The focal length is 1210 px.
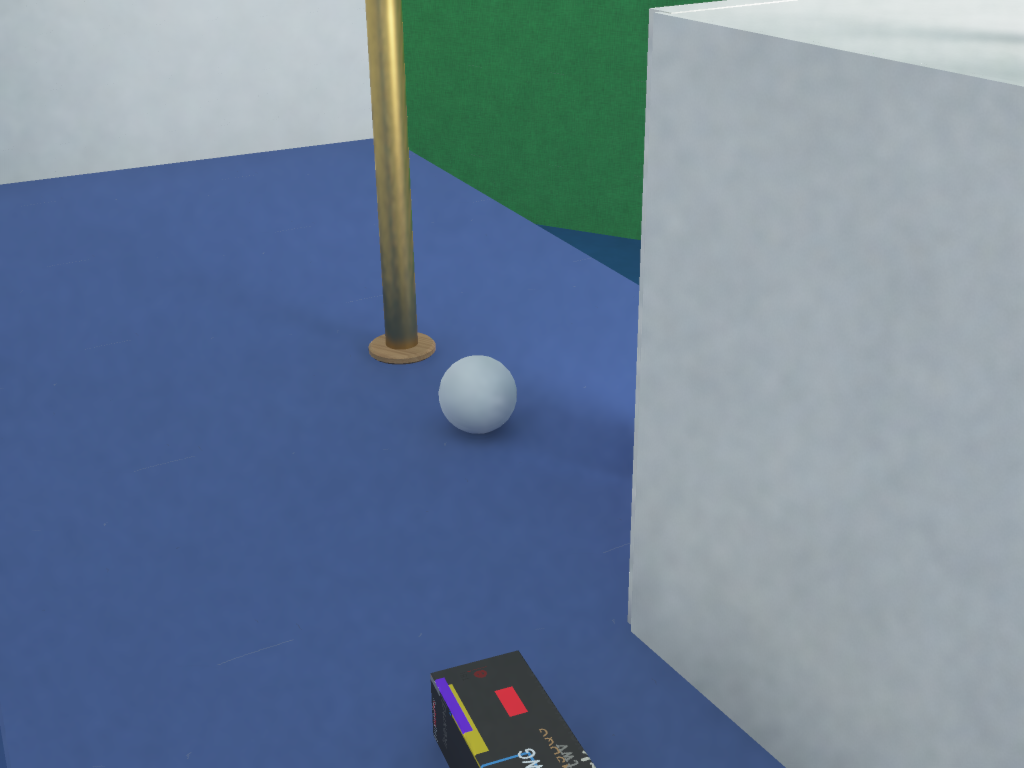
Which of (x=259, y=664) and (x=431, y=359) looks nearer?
(x=259, y=664)

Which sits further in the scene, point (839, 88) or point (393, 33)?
point (393, 33)

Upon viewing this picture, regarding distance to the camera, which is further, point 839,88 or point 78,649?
point 78,649

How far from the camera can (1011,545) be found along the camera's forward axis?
16.79 inches

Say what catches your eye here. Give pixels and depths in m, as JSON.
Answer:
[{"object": "ball", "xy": [477, 394], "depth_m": 0.852}]

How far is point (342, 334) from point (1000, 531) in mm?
713

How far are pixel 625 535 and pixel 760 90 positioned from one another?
1.144 ft

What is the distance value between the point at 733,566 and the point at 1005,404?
0.618 feet

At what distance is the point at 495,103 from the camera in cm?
408.8

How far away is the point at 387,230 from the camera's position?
965 millimetres

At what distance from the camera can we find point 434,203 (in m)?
1.413

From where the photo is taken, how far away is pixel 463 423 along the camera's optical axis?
0.864 meters

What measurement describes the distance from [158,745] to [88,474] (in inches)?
11.66

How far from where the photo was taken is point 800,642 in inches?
21.35

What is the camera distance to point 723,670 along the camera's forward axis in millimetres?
601

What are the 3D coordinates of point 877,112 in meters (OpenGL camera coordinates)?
(0.131, 0.097, -0.434)

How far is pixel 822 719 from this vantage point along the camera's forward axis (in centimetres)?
54.1

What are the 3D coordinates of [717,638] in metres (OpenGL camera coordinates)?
(0.101, -0.125, -0.599)
